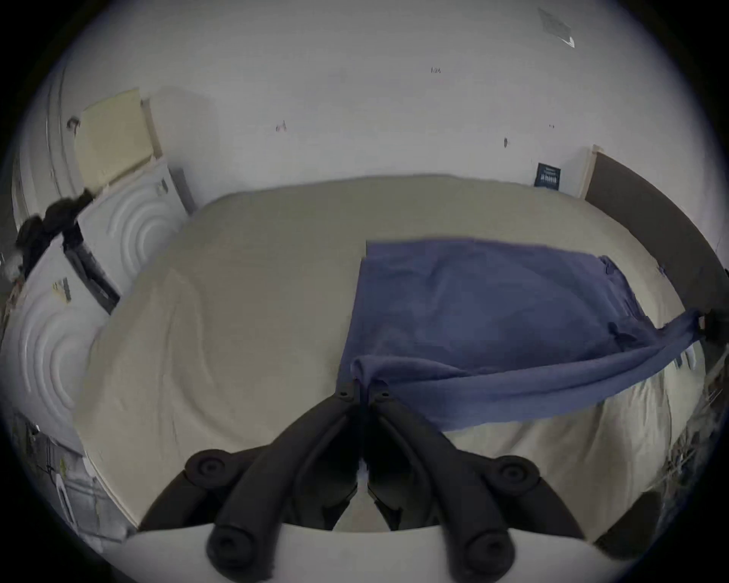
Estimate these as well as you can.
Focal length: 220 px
Prompt: distance from the spot at pixel 219,265 to the spot at pixel 456,139 (inches)?
Response: Approx. 38.3 inches

Prompt: How far does the spot at pixel 226,379 lie from the point of view of this shot (inches)?
Response: Approx. 9.2 inches

Prompt: what is distance of the spot at pixel 437,109 to the camera
[inches]
Response: Approx. 24.7 inches

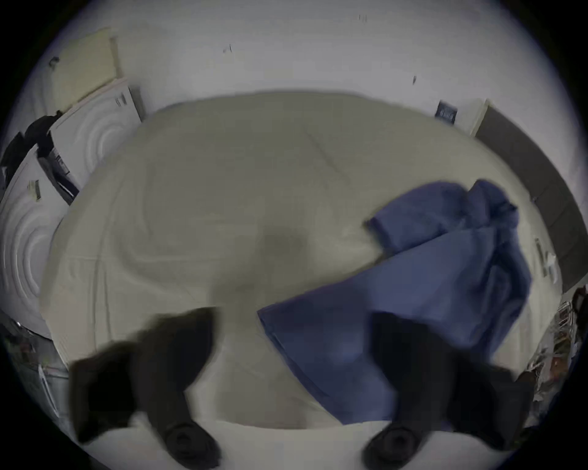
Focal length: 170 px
Prompt: distance from the spot at pixel 290,270 to the spot at pixel 172,170 (inches)?
Response: Approx. 10.5 inches

Prompt: How far does the spot at pixel 290,270 lie from the point of view of this shot (inches)?
Response: Approx. 5.9 inches

Prompt: what is distance of the spot at pixel 252,254 to the camera
[inches]
Response: Approx. 6.3 inches

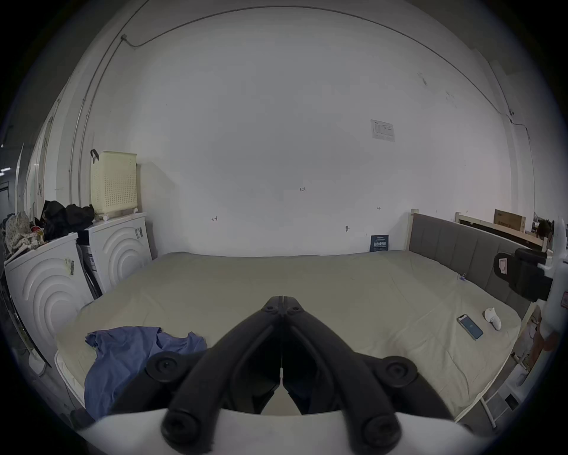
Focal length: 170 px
Prompt: distance from the spot at pixel 198,315 to the spot at pixel 331,259 (inches)?
Response: Approx. 33.9 inches

Prompt: How far does the spot at pixel 413,166 lie from the point of view of this shot (inches)?
Response: Approx. 43.6 inches

Prompt: what is distance of the spot at pixel 424,209 to the camera
[inches]
Response: Approx. 46.7 inches

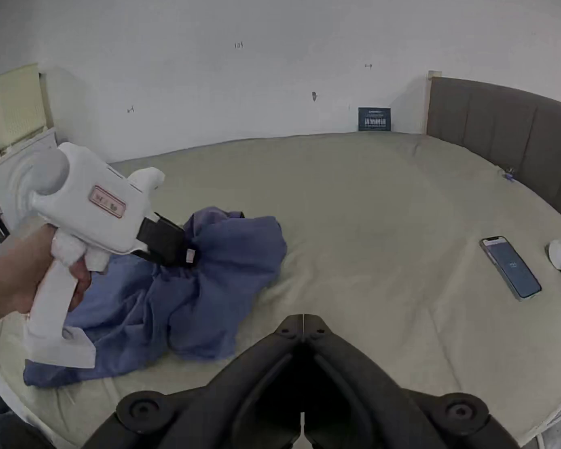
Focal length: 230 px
Prompt: distance from the spot at pixel 230,147 to the spot at pixel 233,278 (inches)?
Response: Approx. 31.0 inches

Prompt: How far does the spot at pixel 156,294 lie from the point of view of this shot (inches)?
Response: Approx. 9.2 inches

Prompt: what is distance of the spot at pixel 166,130 to the camera
[inches]
Response: Approx. 41.6 inches

